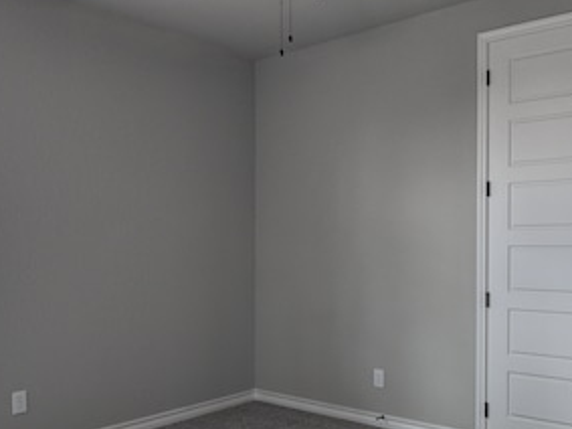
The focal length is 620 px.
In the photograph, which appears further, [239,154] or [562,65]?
[239,154]

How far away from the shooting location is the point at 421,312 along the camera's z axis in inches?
163

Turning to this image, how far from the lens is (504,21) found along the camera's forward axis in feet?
12.6

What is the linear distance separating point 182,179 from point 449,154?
1920 millimetres

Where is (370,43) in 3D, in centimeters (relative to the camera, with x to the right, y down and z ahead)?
(61, -121, 447)

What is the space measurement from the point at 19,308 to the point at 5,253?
0.33m

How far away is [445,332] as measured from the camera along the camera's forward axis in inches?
158

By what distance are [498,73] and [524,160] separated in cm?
57

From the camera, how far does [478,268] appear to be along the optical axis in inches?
153

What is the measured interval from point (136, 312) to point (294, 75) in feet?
7.21

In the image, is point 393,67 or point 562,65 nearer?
point 562,65

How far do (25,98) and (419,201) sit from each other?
257 cm

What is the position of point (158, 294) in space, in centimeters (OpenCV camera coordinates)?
(-91, 58, 439)

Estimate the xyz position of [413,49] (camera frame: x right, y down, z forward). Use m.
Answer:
(0.87, -1.11, 4.25)

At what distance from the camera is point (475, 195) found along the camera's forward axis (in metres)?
3.92

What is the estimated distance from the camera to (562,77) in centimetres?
360

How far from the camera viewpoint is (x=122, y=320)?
163 inches

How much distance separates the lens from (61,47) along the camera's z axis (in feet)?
12.8

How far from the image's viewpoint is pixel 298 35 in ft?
15.0

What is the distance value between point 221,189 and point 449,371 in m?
2.20

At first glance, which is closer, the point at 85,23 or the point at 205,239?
the point at 85,23
